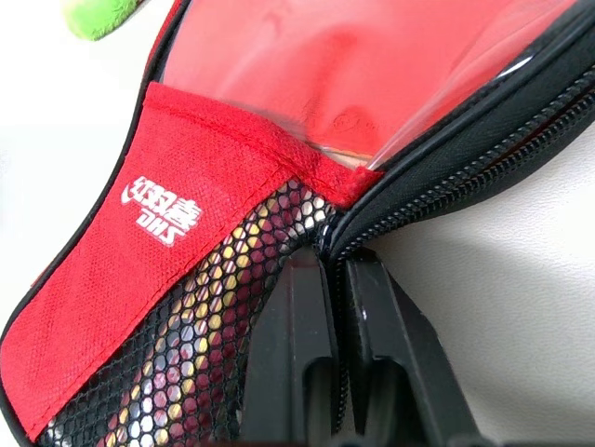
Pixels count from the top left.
| estimated 3D distance, pixel (494, 214) to pixel (390, 196) | 3.8 cm. |
| viewer distance to pixel (169, 97) | 12.3 cm. |
| camera-to-pixel (359, 221) distance | 8.0 cm. |
